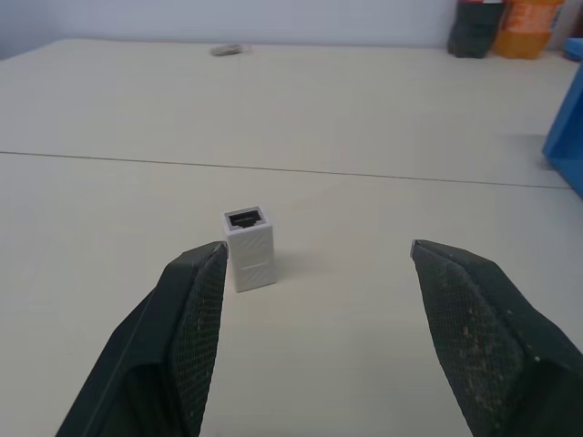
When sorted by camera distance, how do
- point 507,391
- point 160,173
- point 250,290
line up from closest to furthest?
point 507,391 → point 250,290 → point 160,173

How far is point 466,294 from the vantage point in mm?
72

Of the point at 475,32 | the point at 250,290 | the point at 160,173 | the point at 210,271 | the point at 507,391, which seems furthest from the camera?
the point at 475,32

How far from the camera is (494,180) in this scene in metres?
0.246

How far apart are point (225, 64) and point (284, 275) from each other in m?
0.393

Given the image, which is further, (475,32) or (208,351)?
(475,32)

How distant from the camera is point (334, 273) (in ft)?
0.580

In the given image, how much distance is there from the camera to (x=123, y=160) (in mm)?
273

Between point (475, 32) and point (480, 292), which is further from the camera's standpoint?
point (475, 32)

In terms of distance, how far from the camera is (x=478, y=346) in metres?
0.068

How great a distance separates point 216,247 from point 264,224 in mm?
63

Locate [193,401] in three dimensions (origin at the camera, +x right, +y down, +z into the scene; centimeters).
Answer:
(-1.9, 3.5, 6.8)

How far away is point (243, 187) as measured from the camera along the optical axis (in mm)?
240

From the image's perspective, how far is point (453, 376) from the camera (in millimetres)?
78

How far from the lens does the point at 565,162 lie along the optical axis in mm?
245

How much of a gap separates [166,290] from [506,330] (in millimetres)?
62

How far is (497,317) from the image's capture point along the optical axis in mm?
63

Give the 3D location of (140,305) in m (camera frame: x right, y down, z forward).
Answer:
(-0.029, 0.017, 0.070)

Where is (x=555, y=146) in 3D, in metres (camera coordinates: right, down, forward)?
(0.186, -0.052, 0.250)

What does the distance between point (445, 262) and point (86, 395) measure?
0.075 meters

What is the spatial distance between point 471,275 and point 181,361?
0.058 metres

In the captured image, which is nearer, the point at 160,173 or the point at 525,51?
the point at 160,173
